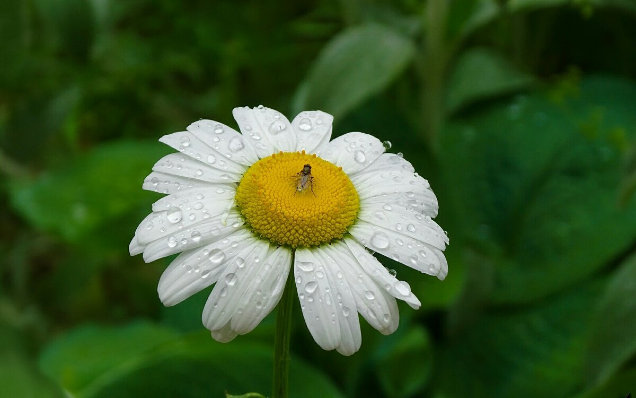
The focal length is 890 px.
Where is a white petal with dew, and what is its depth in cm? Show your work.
Pixel: (327, 301)
Edge pixels: (304, 248), (349, 354)
Size in pixels = √((349 - 304)² + (354 - 248)²) = 115 px
True size ≈ 2.0 cm
Depth = focal length × true size / size in pixels = 890 × 2.0 / 115 = 15.5 cm
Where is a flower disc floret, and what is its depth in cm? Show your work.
Pixel: (296, 206)
Edge pixels: (237, 190), (358, 209)
Size in pixels = √((358 - 237)² + (209 - 190)²) = 122 px
True size ≈ 2.3 cm
Depth = focal length × true size / size in pixels = 890 × 2.3 / 122 = 16.8 cm
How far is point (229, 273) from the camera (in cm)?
15.6
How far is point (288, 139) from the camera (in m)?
0.19
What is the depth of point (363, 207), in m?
0.17
